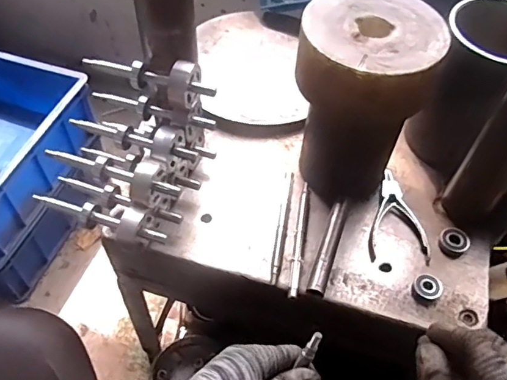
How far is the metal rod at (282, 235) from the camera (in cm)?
59.8
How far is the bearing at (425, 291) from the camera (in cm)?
55.9
